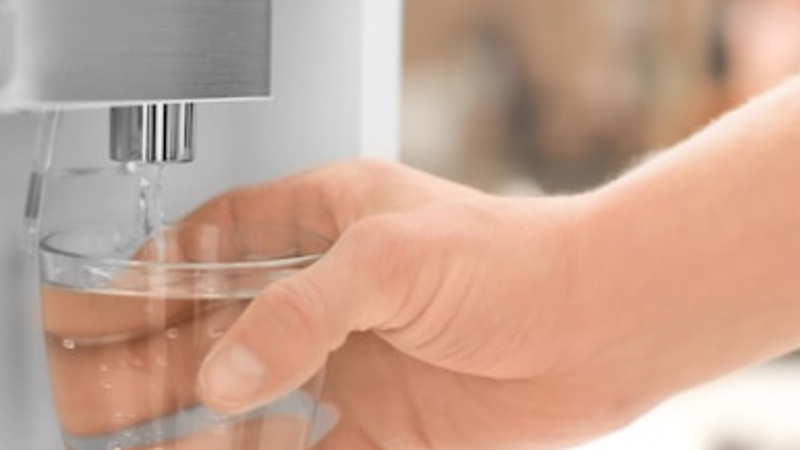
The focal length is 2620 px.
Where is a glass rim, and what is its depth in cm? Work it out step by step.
Position in the image: (187, 264)
Edges: (38, 251), (324, 254)
Size in pixels = sqrt((324 - 38)^2 + (254 - 251)^2) = 286 px
Physical size ≈ 7.8 cm
Distance = focal length * physical size / size in pixels = 2620 * 7.8 / 286 = 71.5 cm
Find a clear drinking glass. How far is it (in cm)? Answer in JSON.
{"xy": [156, 392], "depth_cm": 71.6}
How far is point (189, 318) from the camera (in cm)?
71.5
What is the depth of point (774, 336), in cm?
85.6
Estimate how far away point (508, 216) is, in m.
0.825
